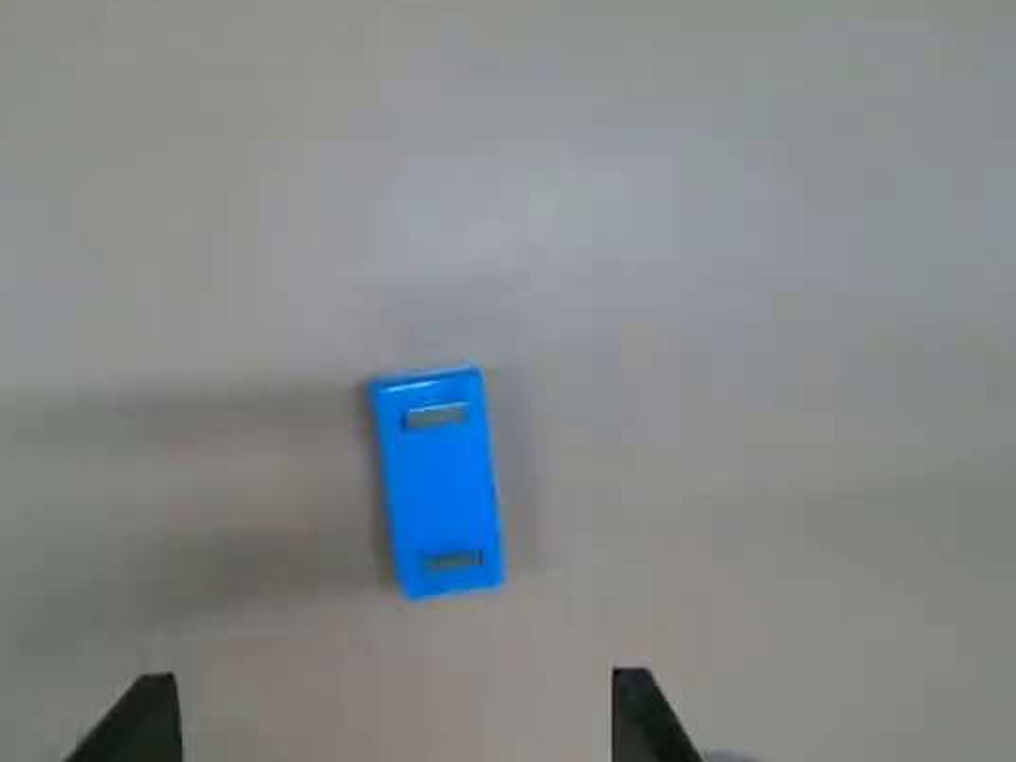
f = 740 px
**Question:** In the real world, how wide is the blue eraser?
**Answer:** 5.7 centimetres.

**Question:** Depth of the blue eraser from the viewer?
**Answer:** 36.3 centimetres.

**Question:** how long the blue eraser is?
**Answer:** 11.3 centimetres.

